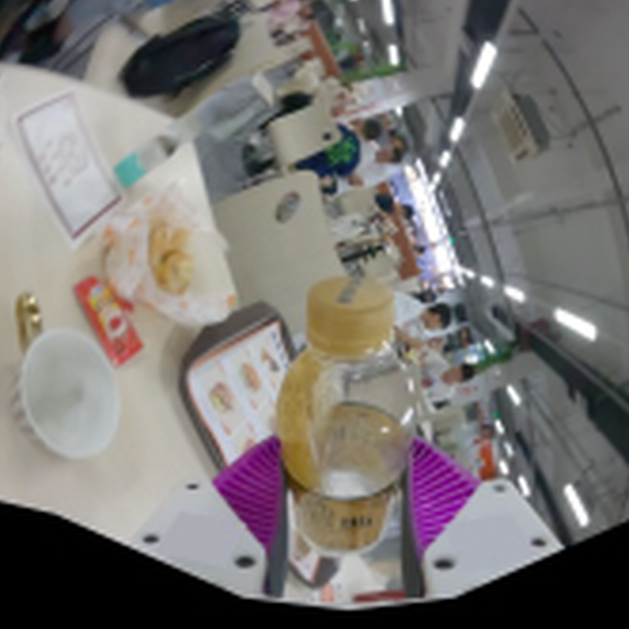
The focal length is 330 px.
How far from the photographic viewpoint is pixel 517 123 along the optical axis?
3.123 metres

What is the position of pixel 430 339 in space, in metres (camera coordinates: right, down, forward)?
(0.927, 0.202, 2.557)

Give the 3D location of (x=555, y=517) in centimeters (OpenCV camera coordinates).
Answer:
(514.7, 461.7, 472.6)

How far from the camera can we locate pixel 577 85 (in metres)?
2.008

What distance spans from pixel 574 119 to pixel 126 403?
450.7 centimetres

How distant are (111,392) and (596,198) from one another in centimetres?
448.8

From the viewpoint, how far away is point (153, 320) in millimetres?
325

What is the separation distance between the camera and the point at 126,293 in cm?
27.9

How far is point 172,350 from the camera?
341mm

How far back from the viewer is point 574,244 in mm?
3527

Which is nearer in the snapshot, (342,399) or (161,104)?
(342,399)

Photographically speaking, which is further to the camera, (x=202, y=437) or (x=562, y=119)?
(x=562, y=119)

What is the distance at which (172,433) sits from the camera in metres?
0.296

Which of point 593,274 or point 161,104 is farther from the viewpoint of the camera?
point 593,274

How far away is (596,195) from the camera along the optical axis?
2.621 metres

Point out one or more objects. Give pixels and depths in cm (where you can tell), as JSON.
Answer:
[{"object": "red ketchup packet", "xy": [115, 297], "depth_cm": 27.5}, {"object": "white table", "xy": [39, 267]}, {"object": "yellowish bag", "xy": [176, 248], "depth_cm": 33.7}, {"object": "clear plastic bottle", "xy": [346, 399]}]

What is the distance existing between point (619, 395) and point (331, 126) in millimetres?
4395

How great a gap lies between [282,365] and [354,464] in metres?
0.468
